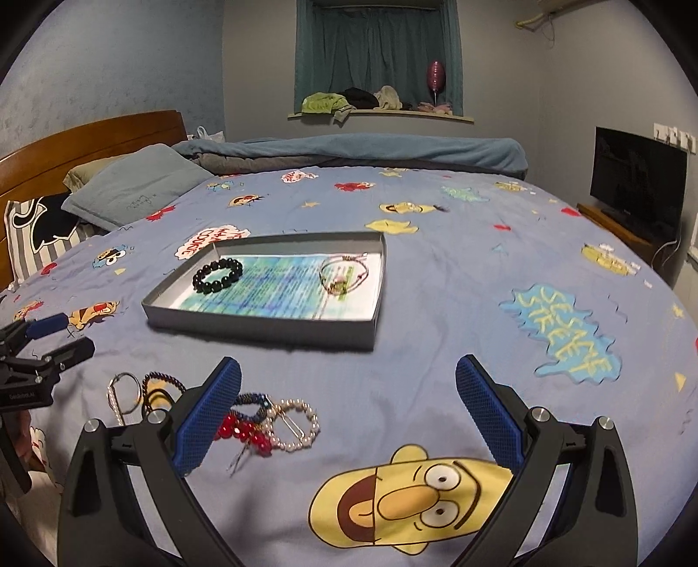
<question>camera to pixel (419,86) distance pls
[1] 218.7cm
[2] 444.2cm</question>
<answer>1</answer>
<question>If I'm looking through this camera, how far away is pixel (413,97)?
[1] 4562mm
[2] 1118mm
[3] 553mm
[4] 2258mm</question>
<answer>4</answer>
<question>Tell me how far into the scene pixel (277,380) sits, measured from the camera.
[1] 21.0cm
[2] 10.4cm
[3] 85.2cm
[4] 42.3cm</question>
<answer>1</answer>
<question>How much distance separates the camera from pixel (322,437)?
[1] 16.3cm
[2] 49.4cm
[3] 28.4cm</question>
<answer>1</answer>
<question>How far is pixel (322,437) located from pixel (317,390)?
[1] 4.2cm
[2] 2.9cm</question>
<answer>1</answer>
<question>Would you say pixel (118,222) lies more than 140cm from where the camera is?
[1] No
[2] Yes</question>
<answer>1</answer>
